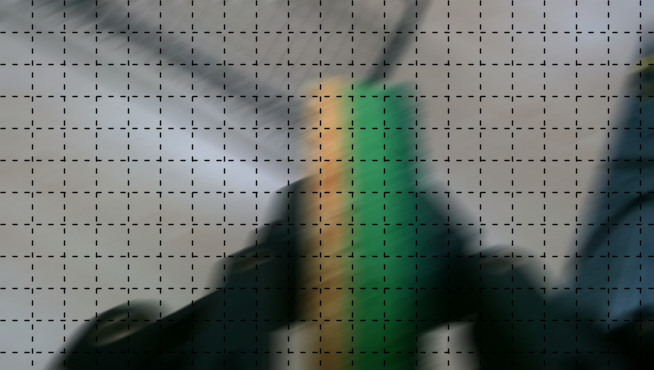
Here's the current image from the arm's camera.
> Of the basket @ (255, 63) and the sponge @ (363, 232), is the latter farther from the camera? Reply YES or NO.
NO
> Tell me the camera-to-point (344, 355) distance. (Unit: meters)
0.069 m
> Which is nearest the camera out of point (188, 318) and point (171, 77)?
Point (188, 318)
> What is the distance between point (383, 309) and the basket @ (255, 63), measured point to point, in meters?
0.245 m
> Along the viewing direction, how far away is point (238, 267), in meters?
0.071 m
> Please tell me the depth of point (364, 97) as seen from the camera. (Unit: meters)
0.086 m
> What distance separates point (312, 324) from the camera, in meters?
0.071 m
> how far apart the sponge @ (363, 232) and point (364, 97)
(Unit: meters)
0.035 m
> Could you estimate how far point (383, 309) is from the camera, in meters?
0.070 m
